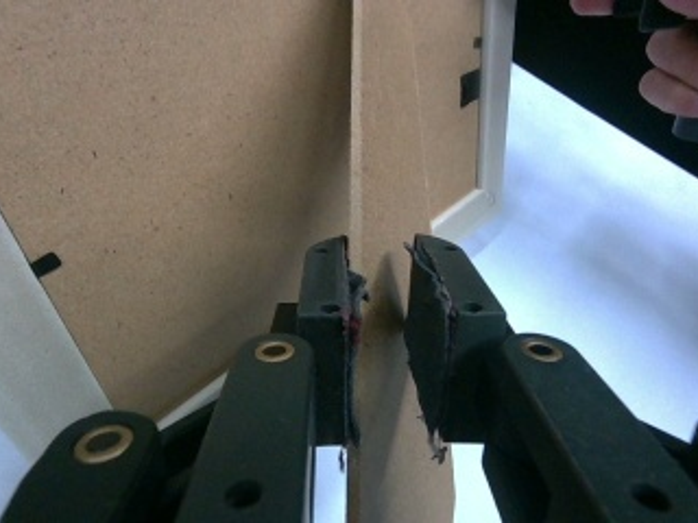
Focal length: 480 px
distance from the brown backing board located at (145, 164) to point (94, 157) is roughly 1.5 centimetres
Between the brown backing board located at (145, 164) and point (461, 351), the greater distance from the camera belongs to the brown backing board located at (145, 164).
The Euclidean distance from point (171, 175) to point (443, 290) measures 11.1 centimetres.
